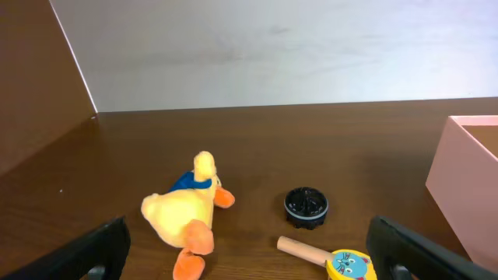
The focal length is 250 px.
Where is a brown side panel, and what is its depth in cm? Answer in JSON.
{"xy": [35, 85], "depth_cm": 54.6}
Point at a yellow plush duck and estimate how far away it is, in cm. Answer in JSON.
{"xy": [187, 214], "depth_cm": 26.8}
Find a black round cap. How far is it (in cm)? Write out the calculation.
Position in the image: (306, 206)
Edge pixels: (285, 208), (327, 208)
Size in the image = 327 − 285 = 42 px
Real size ≈ 5.0 cm
Depth = focal length × real size / size in the image = 250 × 5.0 / 42 = 29.8 cm
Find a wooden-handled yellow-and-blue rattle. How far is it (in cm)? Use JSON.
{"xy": [331, 259], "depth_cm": 24.5}
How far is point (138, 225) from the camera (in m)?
0.333
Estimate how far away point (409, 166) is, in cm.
37.7
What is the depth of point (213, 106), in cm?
65.4
